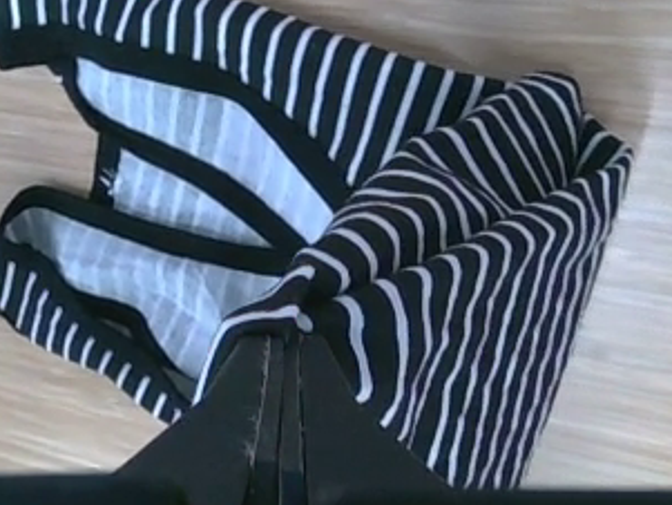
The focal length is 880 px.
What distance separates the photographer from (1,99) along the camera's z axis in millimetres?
353

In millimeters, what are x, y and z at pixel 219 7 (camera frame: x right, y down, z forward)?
(-40, -83, 294)

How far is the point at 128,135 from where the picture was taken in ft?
1.082

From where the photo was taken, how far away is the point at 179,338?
1.142 ft

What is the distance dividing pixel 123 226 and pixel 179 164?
1.58 inches

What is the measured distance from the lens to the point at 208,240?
1.088 ft

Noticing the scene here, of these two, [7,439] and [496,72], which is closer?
[496,72]

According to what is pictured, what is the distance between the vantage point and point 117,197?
0.345 m

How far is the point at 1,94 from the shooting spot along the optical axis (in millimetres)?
352

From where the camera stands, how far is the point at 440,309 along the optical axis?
180 mm

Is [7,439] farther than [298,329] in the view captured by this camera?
Yes

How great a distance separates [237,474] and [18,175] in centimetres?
31.6

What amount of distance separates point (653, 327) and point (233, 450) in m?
0.233

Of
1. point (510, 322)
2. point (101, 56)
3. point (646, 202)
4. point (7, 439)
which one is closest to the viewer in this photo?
point (510, 322)

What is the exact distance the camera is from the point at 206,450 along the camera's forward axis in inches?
3.44

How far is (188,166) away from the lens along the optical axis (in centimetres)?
32.4

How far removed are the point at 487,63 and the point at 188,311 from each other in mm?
149

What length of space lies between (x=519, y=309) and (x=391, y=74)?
98mm

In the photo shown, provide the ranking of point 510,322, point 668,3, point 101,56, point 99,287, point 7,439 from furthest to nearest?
point 7,439, point 99,287, point 101,56, point 668,3, point 510,322

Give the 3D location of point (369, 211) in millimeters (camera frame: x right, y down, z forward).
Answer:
(7, -9, 183)

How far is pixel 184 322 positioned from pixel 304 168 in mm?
86

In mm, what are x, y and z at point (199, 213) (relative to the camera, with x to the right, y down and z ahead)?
(-52, -15, 329)

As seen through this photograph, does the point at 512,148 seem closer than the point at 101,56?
Yes
